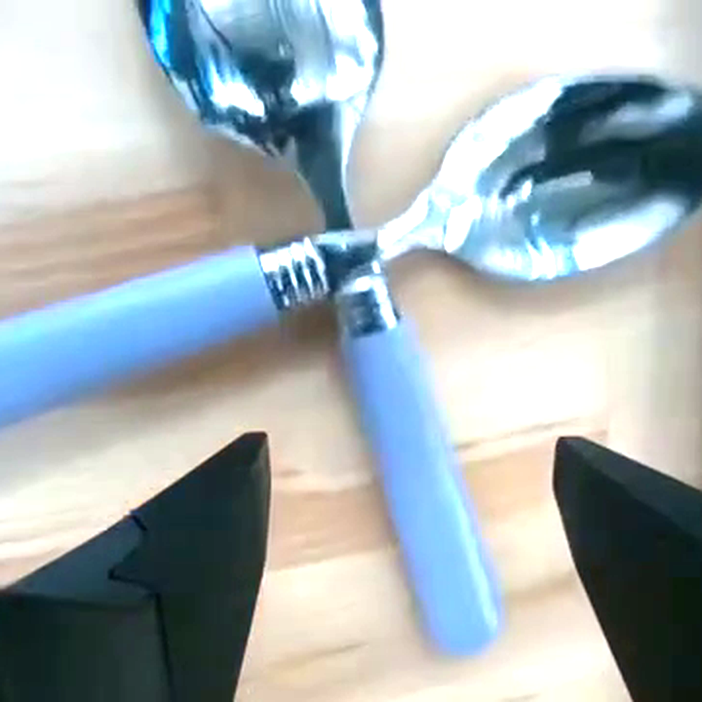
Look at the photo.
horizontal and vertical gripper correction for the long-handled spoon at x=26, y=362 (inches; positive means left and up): [+2.5, +0.7]
